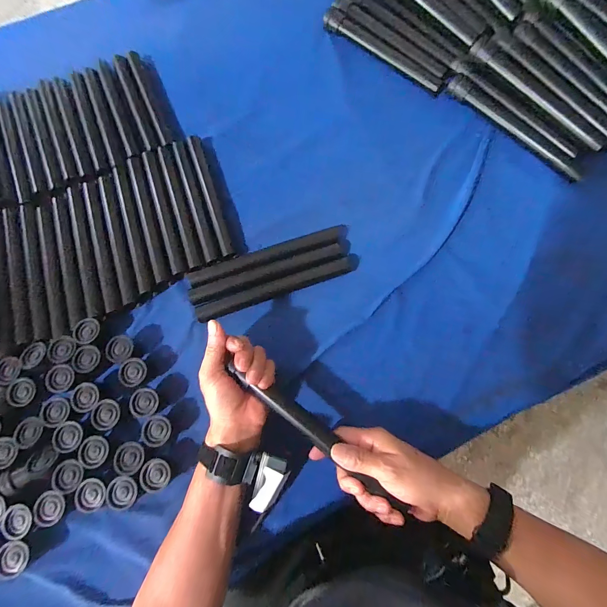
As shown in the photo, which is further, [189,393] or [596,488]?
[596,488]

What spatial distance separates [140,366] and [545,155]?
0.672 metres

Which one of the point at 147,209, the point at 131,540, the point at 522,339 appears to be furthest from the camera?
the point at 147,209

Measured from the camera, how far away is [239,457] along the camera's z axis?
354mm

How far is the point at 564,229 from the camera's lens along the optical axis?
0.466 m

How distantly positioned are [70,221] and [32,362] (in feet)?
0.713

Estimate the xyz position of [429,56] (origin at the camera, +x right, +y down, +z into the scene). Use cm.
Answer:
(21.8, -42.8, 55.3)

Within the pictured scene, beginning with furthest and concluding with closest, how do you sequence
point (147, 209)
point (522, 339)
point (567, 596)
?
point (147, 209)
point (522, 339)
point (567, 596)

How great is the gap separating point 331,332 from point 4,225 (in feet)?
1.705

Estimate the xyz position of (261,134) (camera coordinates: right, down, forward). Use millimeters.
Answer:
(-72, -292, 552)

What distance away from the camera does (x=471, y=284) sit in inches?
17.68

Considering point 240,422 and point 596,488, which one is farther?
point 596,488

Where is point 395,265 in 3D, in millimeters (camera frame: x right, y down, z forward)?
(134, -56, 464)

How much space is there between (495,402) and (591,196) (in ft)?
1.130

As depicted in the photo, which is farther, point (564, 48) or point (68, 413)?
point (564, 48)

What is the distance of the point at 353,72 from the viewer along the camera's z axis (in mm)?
584

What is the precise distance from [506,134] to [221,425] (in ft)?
1.978

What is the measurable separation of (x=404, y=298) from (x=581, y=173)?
34.3cm

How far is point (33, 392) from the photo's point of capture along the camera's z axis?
0.401 meters

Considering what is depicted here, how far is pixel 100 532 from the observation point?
392 millimetres

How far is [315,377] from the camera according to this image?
421 millimetres

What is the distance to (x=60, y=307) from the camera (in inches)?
17.76

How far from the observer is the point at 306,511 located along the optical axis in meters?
0.399
